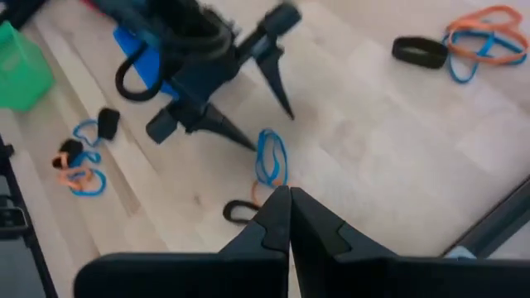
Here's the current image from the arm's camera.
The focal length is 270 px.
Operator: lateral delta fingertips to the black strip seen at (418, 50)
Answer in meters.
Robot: 0.157 m right
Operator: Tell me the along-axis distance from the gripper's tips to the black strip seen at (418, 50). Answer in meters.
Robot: 0.219 m
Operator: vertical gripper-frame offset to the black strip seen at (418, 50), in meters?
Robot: 0.056 m up
